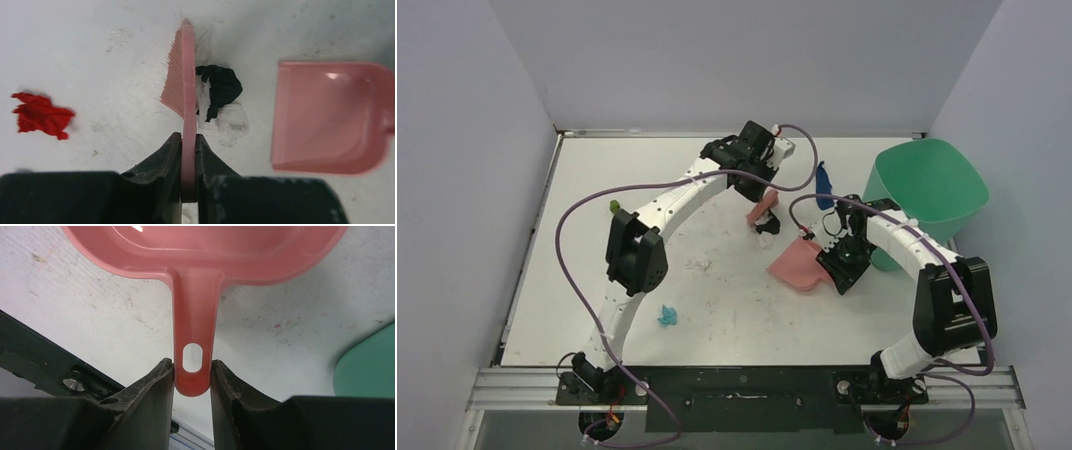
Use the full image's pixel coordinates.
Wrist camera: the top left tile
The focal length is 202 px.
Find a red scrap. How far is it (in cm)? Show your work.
Location: (42, 115)
Edges: (38, 129), (45, 96)
Size in pixels = sqrt((45 - 38)**2 + (129 - 96)**2) = 34 px
Physical size ~ 4.1 cm
Depth = focal length * physical size / size in pixels = 202 * 4.1 / 34 = 24.4 cm
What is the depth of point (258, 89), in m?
0.256
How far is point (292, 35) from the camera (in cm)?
23.7
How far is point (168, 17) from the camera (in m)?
0.230
